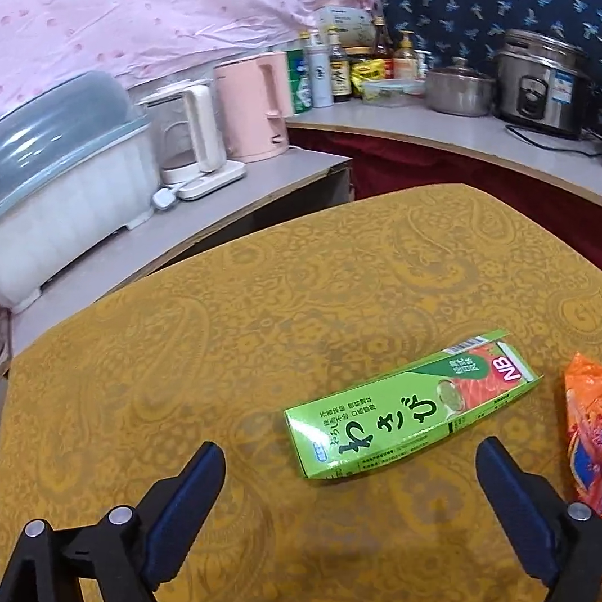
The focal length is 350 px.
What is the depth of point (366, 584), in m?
0.152
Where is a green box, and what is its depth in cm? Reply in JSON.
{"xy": [412, 404], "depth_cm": 19.4}
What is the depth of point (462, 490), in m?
0.182
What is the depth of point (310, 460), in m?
0.175
